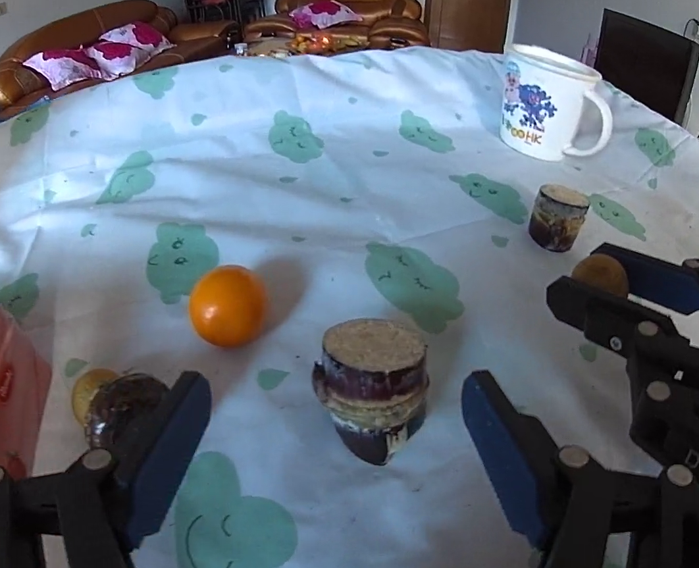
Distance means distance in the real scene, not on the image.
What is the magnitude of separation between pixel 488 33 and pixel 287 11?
2051mm

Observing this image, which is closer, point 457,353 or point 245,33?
point 457,353

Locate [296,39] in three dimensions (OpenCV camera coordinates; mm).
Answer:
(-275, -1307, 1855)

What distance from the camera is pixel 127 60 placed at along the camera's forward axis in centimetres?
193.5

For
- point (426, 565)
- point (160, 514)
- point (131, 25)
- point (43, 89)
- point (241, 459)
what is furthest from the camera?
point (131, 25)

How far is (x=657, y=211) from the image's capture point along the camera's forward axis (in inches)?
11.30

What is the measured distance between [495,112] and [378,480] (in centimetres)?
38.4

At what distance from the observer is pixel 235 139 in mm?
318

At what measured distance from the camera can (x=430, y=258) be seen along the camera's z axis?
223 mm

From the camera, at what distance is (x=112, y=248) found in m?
0.22

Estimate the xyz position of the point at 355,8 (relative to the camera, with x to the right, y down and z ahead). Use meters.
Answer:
(0.075, -2.384, 2.910)

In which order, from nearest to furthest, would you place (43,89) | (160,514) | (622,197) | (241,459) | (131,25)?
(160,514)
(241,459)
(622,197)
(43,89)
(131,25)

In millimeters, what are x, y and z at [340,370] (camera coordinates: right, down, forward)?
(-3, 28, 129)

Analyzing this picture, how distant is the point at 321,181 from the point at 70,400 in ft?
0.71

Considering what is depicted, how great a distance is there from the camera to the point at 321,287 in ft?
0.67

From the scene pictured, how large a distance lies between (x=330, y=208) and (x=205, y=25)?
3420 mm

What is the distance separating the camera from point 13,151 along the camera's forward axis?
9.93 inches

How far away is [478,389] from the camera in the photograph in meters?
0.10

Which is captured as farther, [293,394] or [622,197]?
[622,197]

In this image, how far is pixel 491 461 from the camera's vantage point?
0.285 ft

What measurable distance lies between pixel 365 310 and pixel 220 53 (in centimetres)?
319.3

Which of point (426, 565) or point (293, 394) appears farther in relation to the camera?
point (293, 394)

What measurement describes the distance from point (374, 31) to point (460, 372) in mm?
3308
